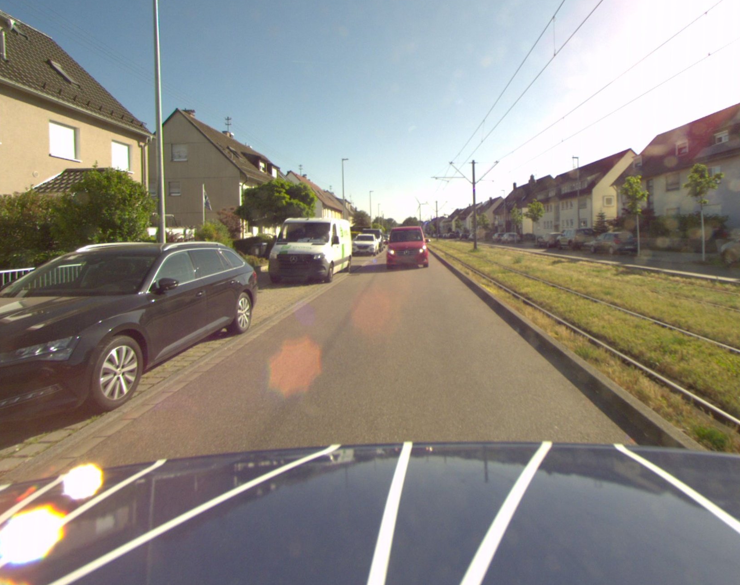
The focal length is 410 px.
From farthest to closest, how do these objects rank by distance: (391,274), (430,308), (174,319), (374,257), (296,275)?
1. (374,257)
2. (391,274)
3. (296,275)
4. (430,308)
5. (174,319)

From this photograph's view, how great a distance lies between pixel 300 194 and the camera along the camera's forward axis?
2281cm

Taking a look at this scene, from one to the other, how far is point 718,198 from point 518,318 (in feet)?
101

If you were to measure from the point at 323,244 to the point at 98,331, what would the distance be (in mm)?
9986

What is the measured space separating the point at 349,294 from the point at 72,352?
8.22 meters

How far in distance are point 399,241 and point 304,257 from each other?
26.3 ft

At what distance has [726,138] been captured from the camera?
88.2 feet

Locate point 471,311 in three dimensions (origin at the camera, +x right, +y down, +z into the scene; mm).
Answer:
(2204, 397, 8733)

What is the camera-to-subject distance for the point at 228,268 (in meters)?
6.83

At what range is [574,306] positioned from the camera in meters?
8.85

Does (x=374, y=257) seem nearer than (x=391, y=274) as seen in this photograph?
No

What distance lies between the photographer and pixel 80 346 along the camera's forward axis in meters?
3.87

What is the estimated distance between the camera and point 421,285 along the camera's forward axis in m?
13.2

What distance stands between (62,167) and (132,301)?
13901 mm

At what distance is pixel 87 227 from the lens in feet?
28.6

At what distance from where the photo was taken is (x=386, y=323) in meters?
7.81

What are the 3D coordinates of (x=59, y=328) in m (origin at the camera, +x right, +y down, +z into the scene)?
(-2.72, 0.29, 4.00)

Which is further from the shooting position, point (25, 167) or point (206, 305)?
point (25, 167)

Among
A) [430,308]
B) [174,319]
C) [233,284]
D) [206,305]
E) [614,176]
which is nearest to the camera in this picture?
[174,319]

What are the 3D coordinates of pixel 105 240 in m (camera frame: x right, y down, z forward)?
(-5.44, -1.15, 9.08)

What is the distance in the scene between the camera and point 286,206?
21.9m

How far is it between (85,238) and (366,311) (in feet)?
19.4
